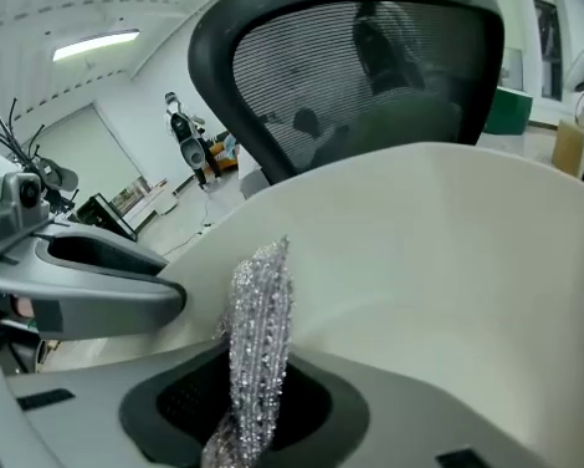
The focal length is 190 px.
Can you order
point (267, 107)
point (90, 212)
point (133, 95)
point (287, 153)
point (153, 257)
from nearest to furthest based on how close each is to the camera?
point (153, 257)
point (267, 107)
point (287, 153)
point (90, 212)
point (133, 95)

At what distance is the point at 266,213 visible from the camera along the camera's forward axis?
132 millimetres

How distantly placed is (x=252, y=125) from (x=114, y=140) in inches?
165.65

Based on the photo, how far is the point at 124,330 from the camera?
0.201 feet

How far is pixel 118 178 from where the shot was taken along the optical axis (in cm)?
251.7

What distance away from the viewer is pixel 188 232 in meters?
2.16

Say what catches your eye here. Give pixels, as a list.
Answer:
- silver mesh scrubber (259, 335)

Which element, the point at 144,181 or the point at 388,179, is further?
the point at 144,181

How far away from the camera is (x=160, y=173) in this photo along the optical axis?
10.583ft

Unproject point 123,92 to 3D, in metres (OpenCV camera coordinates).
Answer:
(-3.074, -2.906, 2.277)

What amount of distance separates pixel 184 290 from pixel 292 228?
0.275 feet

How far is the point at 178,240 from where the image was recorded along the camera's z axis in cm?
209.2

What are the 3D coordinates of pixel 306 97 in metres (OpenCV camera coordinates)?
(0.022, -0.155, 0.194)

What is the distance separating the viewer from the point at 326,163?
274mm

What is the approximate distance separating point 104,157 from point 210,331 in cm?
415.9

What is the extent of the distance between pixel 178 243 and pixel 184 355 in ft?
7.90

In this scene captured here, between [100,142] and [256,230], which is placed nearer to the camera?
[256,230]

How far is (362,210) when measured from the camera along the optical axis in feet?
0.43
